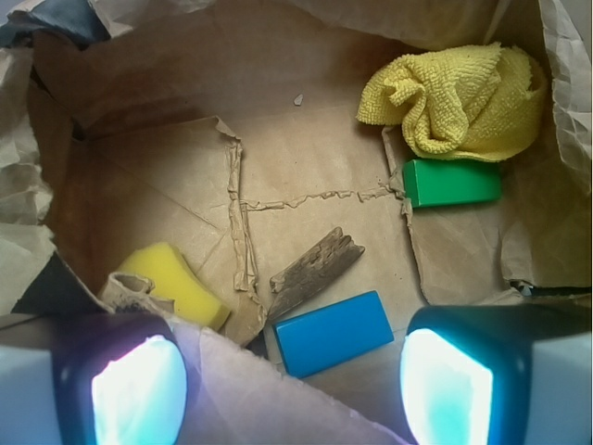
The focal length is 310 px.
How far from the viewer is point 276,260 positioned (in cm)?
18.5

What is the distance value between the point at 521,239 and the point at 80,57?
26.7 cm

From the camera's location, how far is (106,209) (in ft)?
0.59

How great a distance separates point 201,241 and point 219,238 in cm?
1.0

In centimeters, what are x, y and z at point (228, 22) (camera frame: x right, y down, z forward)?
(-3.0, -11.6, 16.8)

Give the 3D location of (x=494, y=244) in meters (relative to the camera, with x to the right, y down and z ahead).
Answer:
(0.144, 0.012, 0.200)

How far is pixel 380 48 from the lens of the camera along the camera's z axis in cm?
19.6

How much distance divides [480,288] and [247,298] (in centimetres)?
14.9

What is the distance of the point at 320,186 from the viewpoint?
0.657 feet

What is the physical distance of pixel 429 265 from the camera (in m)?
0.19

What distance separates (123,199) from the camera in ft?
0.60

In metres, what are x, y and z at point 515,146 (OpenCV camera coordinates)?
(0.134, -0.046, 0.165)

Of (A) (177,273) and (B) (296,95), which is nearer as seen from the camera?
(A) (177,273)

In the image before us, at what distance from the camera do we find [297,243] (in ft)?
0.62

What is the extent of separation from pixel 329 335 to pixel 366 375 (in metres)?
0.03

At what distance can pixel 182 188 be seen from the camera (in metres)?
0.19

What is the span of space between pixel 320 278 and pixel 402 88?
114 mm

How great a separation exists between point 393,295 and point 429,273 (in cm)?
2.8

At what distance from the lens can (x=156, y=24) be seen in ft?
0.48

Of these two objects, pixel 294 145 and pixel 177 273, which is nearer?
pixel 177 273
